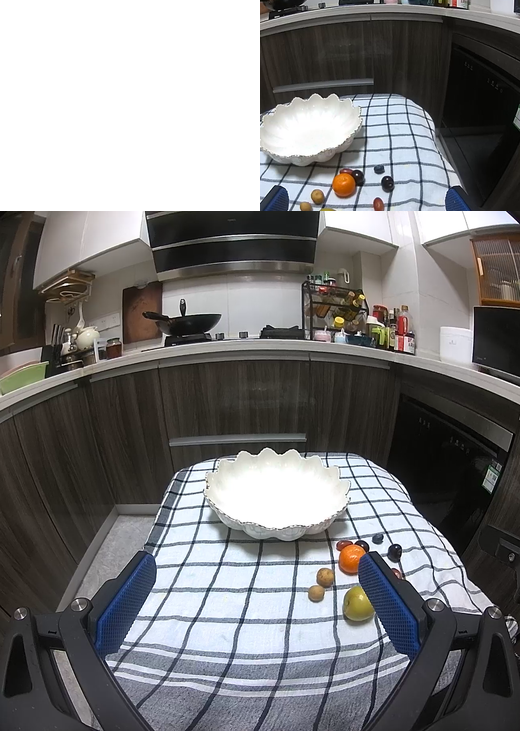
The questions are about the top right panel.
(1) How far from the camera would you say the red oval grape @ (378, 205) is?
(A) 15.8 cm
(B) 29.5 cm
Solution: B
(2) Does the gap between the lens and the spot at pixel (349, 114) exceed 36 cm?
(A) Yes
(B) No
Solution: A
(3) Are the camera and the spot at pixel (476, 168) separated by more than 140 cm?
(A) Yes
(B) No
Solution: B
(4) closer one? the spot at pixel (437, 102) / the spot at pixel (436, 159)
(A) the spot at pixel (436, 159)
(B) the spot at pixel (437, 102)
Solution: A
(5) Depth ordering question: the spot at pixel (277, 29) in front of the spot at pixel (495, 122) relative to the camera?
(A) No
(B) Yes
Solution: A
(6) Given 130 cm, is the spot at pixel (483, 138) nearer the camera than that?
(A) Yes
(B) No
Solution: A
